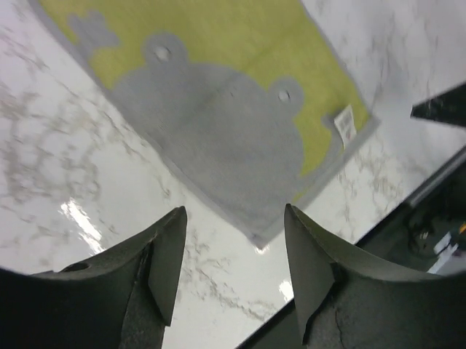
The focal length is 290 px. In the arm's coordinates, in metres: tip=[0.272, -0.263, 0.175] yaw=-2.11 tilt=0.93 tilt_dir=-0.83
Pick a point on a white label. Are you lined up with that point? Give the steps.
White label: at (344, 121)
Going straight down, the gripper lands at: (181, 192)
Offset right in the picture ≈ 0.210 m
Offset up in the picture ≈ 0.087 m
Picture right, in the arm's axes = (cos(yaw), sin(yaw)) = (cos(-2.11), sin(-2.11)) = (-0.513, -0.858)
Picture up, in the arm's axes = (-sin(yaw), cos(yaw)) = (0.858, -0.513)
Move = offset right * picture right + offset up * picture up = 0.210 * (-0.513, -0.858) + 0.087 * (0.858, -0.513) = (-0.033, -0.225) m
Goal = tip + move = (0.272, -0.263) + (-0.033, -0.225) = (0.239, -0.488) m
Distance to move = sqrt((-0.033)^2 + (-0.225)^2) = 0.227 m
Lined up (within 0.02 m)? 0.227 >= 0.02, so no
